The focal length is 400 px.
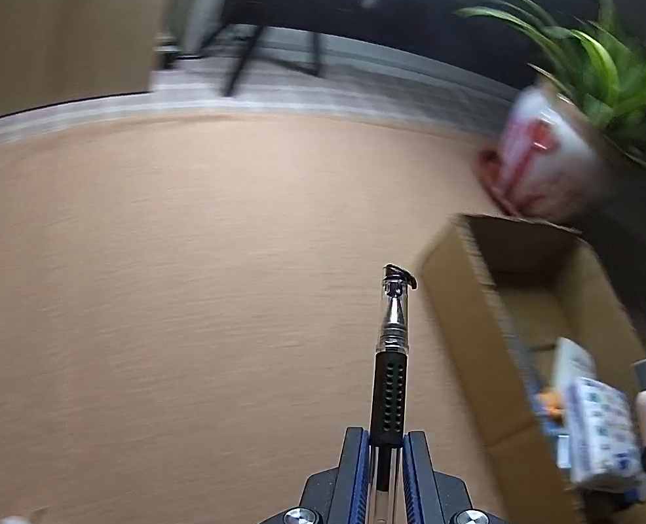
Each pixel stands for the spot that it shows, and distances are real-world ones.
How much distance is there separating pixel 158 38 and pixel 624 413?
51.8 centimetres

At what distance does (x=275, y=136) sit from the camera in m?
0.38

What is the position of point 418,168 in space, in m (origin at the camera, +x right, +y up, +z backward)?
(0.099, 0.103, -0.421)

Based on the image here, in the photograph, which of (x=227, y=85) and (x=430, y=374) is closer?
(x=430, y=374)

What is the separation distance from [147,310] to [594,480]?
0.30m

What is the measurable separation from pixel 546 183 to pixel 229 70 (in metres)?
0.38

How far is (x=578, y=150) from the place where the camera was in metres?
0.33

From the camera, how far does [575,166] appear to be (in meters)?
0.34

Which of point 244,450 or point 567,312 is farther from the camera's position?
point 567,312

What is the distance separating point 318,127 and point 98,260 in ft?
0.84

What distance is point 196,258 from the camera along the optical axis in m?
0.27

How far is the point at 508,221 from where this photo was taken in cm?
30.6

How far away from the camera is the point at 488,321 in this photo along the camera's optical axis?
23.4 cm

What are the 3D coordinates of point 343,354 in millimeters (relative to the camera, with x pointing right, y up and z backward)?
(13, -59, -254)

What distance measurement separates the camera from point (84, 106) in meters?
0.34

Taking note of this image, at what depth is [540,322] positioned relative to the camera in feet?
1.07

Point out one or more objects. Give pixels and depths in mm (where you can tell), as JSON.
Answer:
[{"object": "carpet", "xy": [120, 314], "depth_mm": 224}, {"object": "open cardboard box", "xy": [487, 339], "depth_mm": 235}, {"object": "clear pen", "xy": [391, 384]}]

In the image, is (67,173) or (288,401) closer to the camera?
(288,401)
